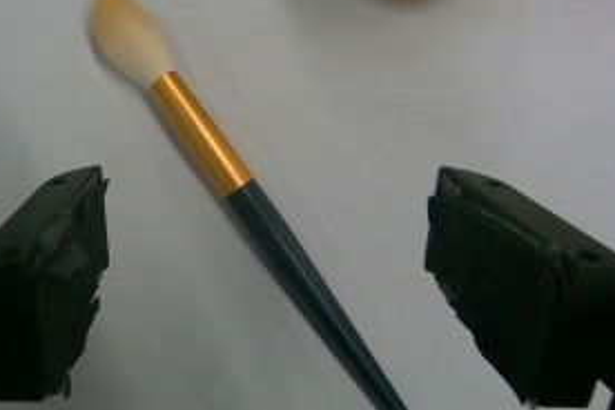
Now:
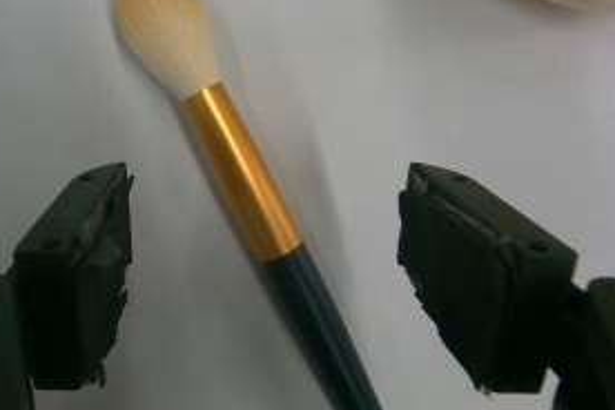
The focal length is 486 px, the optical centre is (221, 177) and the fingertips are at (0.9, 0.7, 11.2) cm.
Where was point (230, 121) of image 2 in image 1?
[187, 96]
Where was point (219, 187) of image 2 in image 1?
[187, 150]
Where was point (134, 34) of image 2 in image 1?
[108, 42]
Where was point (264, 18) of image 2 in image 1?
[201, 29]
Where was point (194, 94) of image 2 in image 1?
[157, 80]
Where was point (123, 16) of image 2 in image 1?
[98, 32]
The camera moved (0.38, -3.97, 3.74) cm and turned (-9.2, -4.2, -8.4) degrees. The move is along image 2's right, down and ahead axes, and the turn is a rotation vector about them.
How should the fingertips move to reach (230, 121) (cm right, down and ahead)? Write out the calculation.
In image 1: (187, 96)
Lens distortion: small
Corrected for the turn = (187, 96) rotated by (9.2, 4.2, 8.4) degrees = (241, 12)
Disparity in y = 12 - 121 = -109 px
Pixels from centre = 12 - 177 = -165 px
Depth = (focal length * move down - pixels from centre * move ahead) / disparity = (486 * (-3.97) - (-165) * 3.74) / (-109) = (-1929.42 - (-617.1)) / (-109) = -1312.32 / (-109) = 12.0 cm
Right of the camera = (x - centre x) * depth / focal length = (230 - 221) * 12.0 / 486 = 0.2 cm
Down from the camera = (y - centre y) * depth / focal length = (121 - 177) * 12.0 / 486 = -1.4 cm
Offset = (right, down, depth) - fingertips = (0.2, -1.4, 12.0) - (0.9, 0.7, 11.2) = (-0.7, -2.1, 0.8) cm
If I closed now, would that point be between the fingertips? maybe
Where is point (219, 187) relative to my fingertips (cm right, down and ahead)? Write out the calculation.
In image 1: (187, 150)
Lens distortion: small
Corrected for the turn = (187, 150) rotated by (9.2, 4.2, 8.4) degrees = (232, 69)
Disparity in y = 69 - 187 = -118 px
Pixels from centre = 69 - 177 = -108 px
Depth = (focal length * move down - pixels from centre * move ahead) / disparity = (486 * (-3.97) - (-108) * 3.74) / (-118) = (-1929.42 - (-403.92)) / (-118) = -1525.5 / (-118) = 12.9 cm
Right of the camera = (x - centre x) * depth / focal length = (219 - 221) * 12.9 / 486 = -0.1 cm
Down from the camera = (y - centre y) * depth / focal length = (187 - 177) * 12.9 / 486 = 0.3 cm
Offset = (right, down, depth) - fingertips = (-0.1, 0.3, 12.9) - (0.9, 0.7, 11.2) = (-1.0, -0.4, 1.7) cm
If I closed now, would that point be between the fingertips? no
